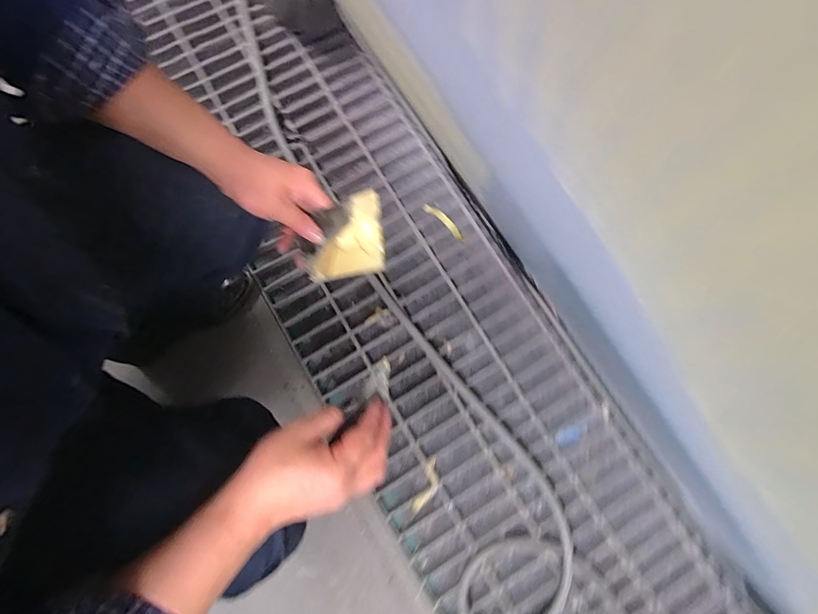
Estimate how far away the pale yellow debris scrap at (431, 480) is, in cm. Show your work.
Endpoints: (434, 457), (416, 514)
True span ≈ 11.0 cm
Span in the image = √((434 - 416)² + (514 - 457)²) = 60 px
Focal length ≈ 370 px
Depth = focal length × true span / span in the image = 370 × 11.0 / 60 = 67.8 cm
